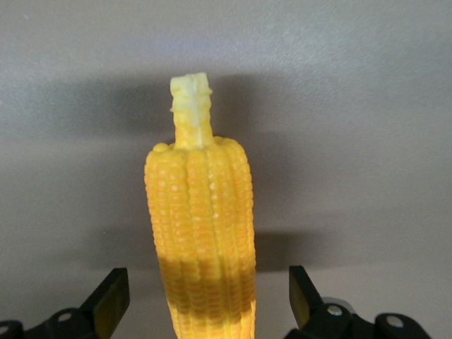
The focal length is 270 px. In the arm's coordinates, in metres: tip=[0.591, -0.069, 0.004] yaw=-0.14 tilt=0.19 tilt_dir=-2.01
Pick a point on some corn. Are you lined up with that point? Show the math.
Corn: at (196, 176)
Spot straight below the gripper: (209, 270)
Error right in the picture ≈ 0.000 m
Error up in the picture ≈ 0.068 m
Picture right, in the arm's axes = (cos(yaw), sin(yaw)) = (cos(-0.14), sin(-0.14)) = (0.990, -0.140)
Picture up, in the arm's axes = (-sin(yaw), cos(yaw)) = (0.140, 0.990)
Move = error right × picture right + error up × picture up = 0.000 × (0.990, -0.140) + 0.068 × (0.140, 0.990) = (0.010, 0.067) m
New position = tip + move = (0.591, -0.069) + (0.010, 0.067) = (0.601, -0.002) m
Length of the move = √(0.010² + 0.067²) = 0.068 m
Lined up (within 0.02 m)? 0.068 ≥ 0.02, so no
